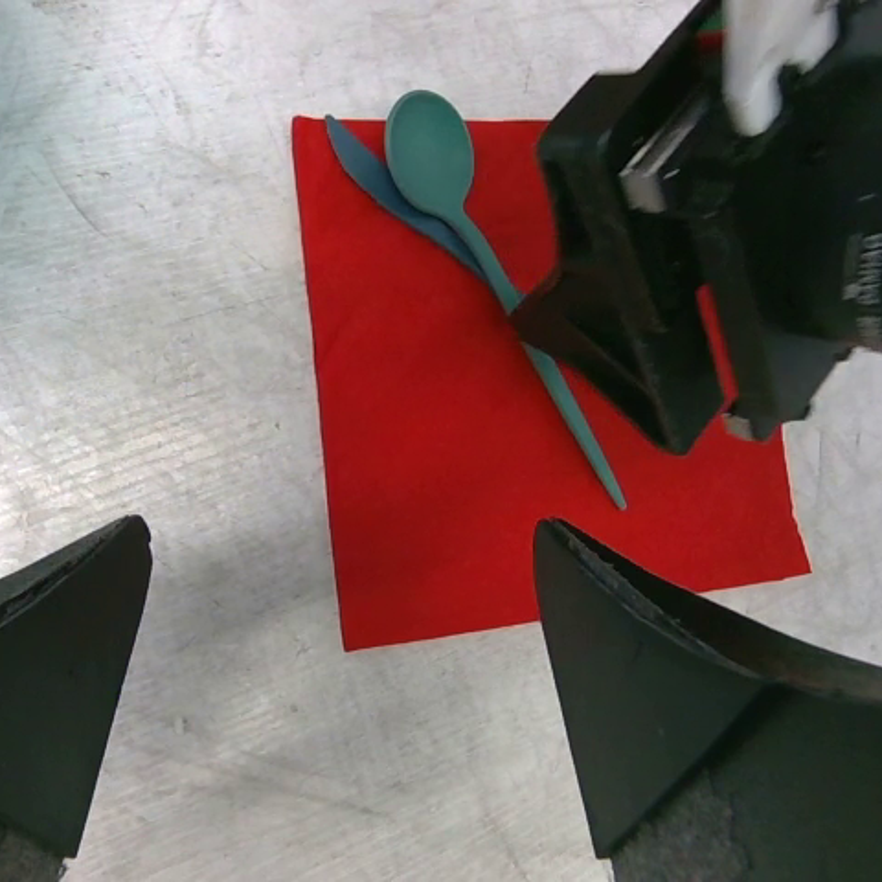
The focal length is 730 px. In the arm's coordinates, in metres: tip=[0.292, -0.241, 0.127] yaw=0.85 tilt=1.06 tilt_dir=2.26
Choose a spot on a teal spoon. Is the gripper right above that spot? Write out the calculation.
Teal spoon: at (430, 155)
Going straight down, the gripper lands at: (271, 542)
Gap right in the image ≈ 0.055 m
Gap up in the image ≈ 0.148 m
Image right, in the arm's axes = (cos(yaw), sin(yaw)) = (cos(0.85), sin(0.85)) = (0.660, 0.751)
Image up, in the arm's axes = (-sin(yaw), cos(yaw)) = (-0.751, 0.660)
Move = gap right * image right + gap up * image up = 0.055 * (0.660, 0.751) + 0.148 * (-0.751, 0.660) = (-0.075, 0.139) m
Goal = tip + move = (0.292, -0.241) + (-0.075, 0.139) = (0.217, -0.102) m
Length of the move = sqrt((-0.075)^2 + 0.139^2) = 0.158 m
Lined up (within 0.02 m)? 0.158 >= 0.02, so no
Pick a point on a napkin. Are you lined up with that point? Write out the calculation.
Napkin: at (445, 497)
Going straight down, the gripper lands at: (271, 542)
Gap right in the image ≈ 0.064 m
Gap up in the image ≈ 0.018 m
Image right, in the arm's axes = (cos(yaw), sin(yaw)) = (cos(0.85), sin(0.85)) = (0.660, 0.751)
Image up, in the arm's axes = (-sin(yaw), cos(yaw)) = (-0.751, 0.660)
Move = gap right * image right + gap up * image up = 0.064 * (0.660, 0.751) + 0.018 * (-0.751, 0.660) = (0.029, 0.060) m
Goal = tip + move = (0.292, -0.241) + (0.029, 0.060) = (0.321, -0.181) m
Length of the move = sqrt(0.029^2 + 0.060^2) = 0.067 m
Lined up (within 0.02 m)? 0.067 >= 0.02, so no
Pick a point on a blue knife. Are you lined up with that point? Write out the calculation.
Blue knife: at (368, 169)
Going straight down, the gripper lands at: (271, 542)
Gap right in the image ≈ 0.031 m
Gap up in the image ≈ 0.142 m
Image right, in the arm's axes = (cos(yaw), sin(yaw)) = (cos(0.85), sin(0.85)) = (0.660, 0.751)
Image up, in the arm's axes = (-sin(yaw), cos(yaw)) = (-0.751, 0.660)
Move = gap right * image right + gap up * image up = 0.031 * (0.660, 0.751) + 0.142 * (-0.751, 0.660) = (-0.086, 0.117) m
Goal = tip + move = (0.292, -0.241) + (-0.086, 0.117) = (0.206, -0.124) m
Length of the move = sqrt((-0.086)^2 + 0.117^2) = 0.145 m
Lined up (within 0.02 m)? 0.145 >= 0.02, so no
